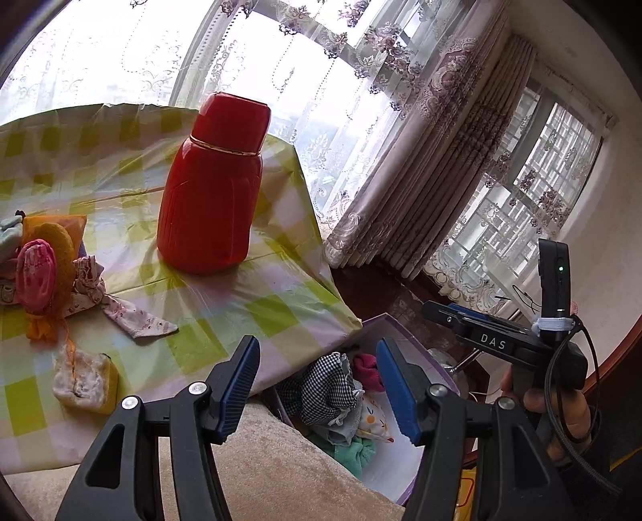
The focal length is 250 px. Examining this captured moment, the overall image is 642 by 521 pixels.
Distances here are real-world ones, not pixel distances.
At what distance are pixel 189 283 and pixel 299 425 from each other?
0.243m

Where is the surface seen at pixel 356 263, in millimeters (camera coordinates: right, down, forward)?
(263, -84, 1613)

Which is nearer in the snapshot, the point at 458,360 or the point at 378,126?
the point at 378,126

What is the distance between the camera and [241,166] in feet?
0.821

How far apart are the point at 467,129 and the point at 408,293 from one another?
142.5 cm

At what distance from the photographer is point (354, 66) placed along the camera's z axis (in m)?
0.736

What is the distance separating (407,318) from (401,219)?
728 mm

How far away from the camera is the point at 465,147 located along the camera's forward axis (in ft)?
4.286

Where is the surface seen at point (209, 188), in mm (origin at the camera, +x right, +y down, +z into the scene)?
(-119, -97, 245)

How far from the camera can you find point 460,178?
140.3 cm

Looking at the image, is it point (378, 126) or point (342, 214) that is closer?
point (378, 126)

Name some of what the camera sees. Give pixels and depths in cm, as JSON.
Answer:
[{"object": "beige cushion", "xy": [281, 481], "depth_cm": 12.9}, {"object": "purple-rimmed box", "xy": [392, 324], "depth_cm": 48.0}, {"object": "tall red thermos", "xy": [213, 192], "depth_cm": 24.9}]

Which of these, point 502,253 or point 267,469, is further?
point 502,253

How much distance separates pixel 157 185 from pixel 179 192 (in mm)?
254

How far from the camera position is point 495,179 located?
136.9 centimetres

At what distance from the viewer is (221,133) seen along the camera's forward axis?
224mm

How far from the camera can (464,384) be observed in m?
1.270

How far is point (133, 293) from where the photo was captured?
239mm
